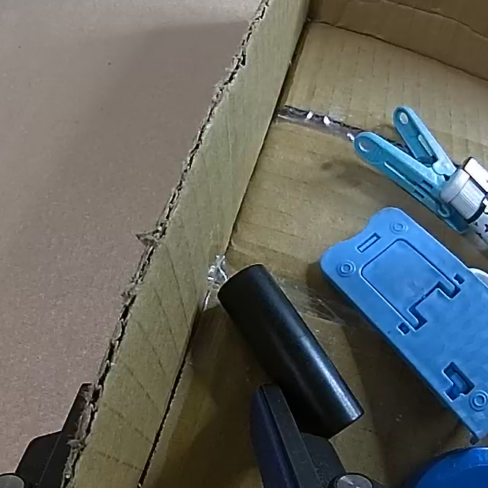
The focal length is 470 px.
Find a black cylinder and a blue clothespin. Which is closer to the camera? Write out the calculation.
Black cylinder: at (323, 405), depth ≈ 11.3 cm
Blue clothespin: at (420, 167), depth ≈ 15.2 cm
Depths: 11.3 < 15.2
Closer: black cylinder
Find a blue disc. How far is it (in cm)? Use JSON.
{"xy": [458, 480], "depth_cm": 10.1}
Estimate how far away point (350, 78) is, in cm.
18.9
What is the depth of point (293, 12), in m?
0.167
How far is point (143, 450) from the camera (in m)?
0.110
